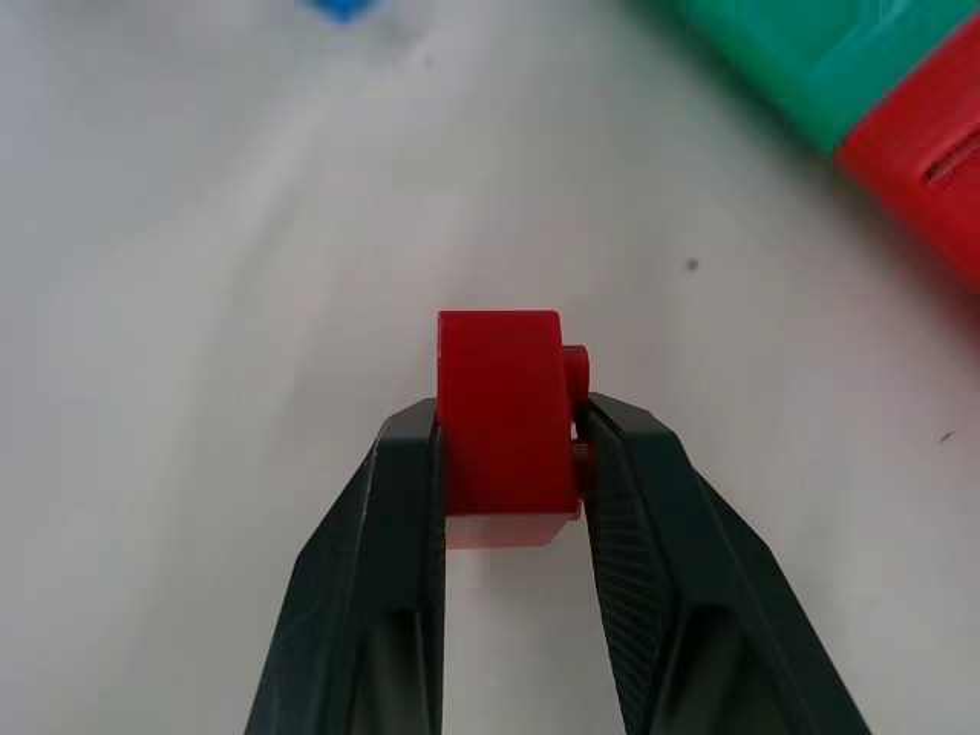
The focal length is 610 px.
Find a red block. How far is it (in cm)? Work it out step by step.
Position in the image: (509, 389)
Endpoints: (441, 429), (570, 429)
Apparent size = 570 - 441 = 129 px
True size: about 1.8 cm
Depth = focal length * true size / apparent size = 610 * 1.8 / 129 = 8.5 cm
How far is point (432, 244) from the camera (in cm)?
15.6
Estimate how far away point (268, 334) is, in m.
0.15
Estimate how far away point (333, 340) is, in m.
0.15
